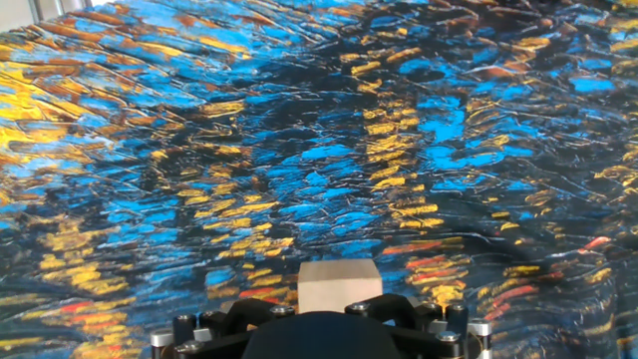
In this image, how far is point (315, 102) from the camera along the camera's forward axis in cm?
36.3

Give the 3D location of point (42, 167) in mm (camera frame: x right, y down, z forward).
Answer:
(-225, -15, 362)

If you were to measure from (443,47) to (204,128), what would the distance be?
20.2 cm

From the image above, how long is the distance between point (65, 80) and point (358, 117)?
0.771 feet

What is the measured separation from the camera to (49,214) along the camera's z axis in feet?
1.194

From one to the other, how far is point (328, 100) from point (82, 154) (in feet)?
0.663

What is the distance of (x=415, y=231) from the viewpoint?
1.206 ft

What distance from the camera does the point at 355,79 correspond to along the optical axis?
0.362 metres

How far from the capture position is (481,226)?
1.196 ft

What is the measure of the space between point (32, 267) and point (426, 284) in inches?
12.62

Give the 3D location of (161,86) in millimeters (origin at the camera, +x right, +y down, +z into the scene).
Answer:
(-128, -79, 361)

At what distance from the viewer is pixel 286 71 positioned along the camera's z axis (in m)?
0.361

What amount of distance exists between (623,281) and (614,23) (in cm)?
21.0

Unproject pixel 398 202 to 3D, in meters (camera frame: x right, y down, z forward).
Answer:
(0.062, 0.014, 0.367)

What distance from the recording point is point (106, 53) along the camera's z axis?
358 mm

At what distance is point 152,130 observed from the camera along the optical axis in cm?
36.2

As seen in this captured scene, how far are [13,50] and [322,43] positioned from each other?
24.5 centimetres

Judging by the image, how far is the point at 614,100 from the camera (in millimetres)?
365
